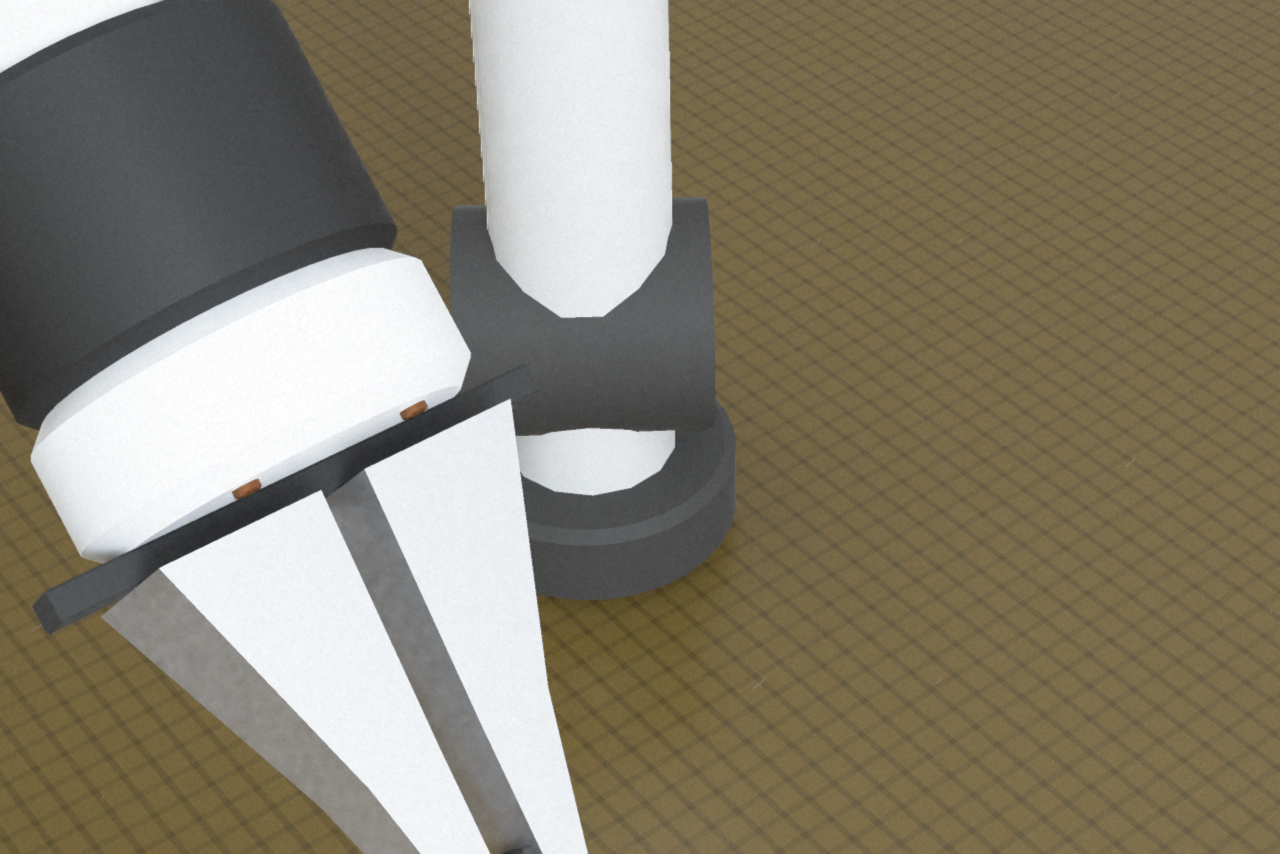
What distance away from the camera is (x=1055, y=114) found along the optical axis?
110.2 centimetres

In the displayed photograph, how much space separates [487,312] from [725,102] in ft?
1.136

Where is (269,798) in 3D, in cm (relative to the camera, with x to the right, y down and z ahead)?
(-12.5, 12.5, 79.6)

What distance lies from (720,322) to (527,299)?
0.199m

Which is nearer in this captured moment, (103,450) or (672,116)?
(103,450)

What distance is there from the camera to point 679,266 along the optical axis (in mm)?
806

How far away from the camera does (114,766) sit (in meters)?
0.809

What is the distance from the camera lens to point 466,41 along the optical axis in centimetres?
116.5

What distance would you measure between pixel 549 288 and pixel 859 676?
176mm

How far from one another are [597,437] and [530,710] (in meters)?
0.428

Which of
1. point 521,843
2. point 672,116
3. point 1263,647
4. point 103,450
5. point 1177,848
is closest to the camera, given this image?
point 103,450

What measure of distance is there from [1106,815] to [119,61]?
499 millimetres

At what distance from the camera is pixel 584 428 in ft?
2.741

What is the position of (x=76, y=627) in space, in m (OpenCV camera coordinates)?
(-0.205, 0.073, 0.861)

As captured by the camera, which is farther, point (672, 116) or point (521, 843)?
point (672, 116)

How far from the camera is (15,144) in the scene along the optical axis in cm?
38.5

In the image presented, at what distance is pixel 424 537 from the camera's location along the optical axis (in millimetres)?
408

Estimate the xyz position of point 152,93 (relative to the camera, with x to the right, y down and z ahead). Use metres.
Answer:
(-0.079, -0.054, 0.386)

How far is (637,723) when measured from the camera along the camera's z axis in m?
0.818

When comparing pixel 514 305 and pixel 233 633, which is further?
pixel 514 305

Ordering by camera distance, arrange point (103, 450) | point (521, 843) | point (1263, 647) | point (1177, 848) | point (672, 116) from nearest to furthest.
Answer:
point (103, 450) → point (521, 843) → point (1177, 848) → point (1263, 647) → point (672, 116)

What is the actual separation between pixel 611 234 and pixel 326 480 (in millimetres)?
377

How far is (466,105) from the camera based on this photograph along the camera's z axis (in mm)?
1120
